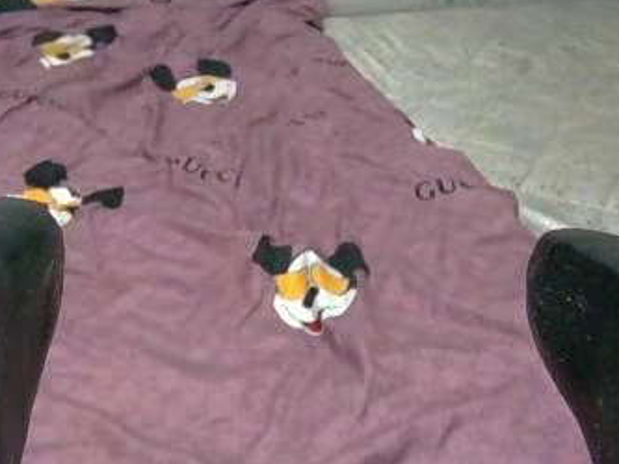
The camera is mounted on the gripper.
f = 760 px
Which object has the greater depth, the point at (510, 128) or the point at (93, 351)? the point at (510, 128)
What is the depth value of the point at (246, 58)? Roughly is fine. approx. 44 in
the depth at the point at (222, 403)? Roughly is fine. approx. 23 in
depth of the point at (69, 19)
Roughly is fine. approx. 46 in
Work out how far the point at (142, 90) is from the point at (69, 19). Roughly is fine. approx. 10 in
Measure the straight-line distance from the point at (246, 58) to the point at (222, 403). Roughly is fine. approx. 26 in
